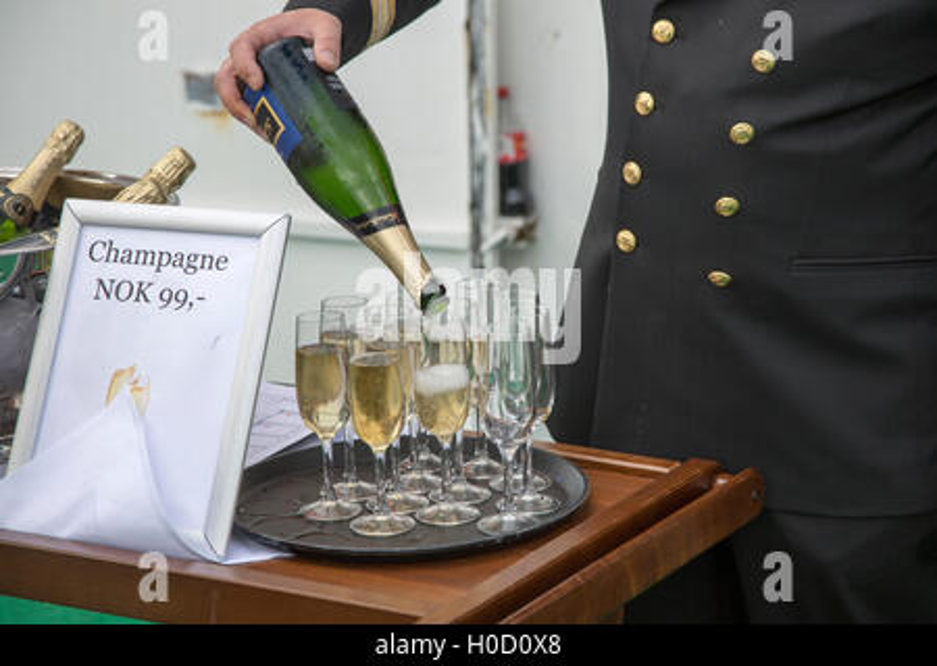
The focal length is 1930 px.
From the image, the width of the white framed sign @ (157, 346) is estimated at 0.20 m.
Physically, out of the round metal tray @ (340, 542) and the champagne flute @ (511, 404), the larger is the round metal tray.
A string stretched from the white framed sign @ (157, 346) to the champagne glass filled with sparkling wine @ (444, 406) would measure 0.26 m.
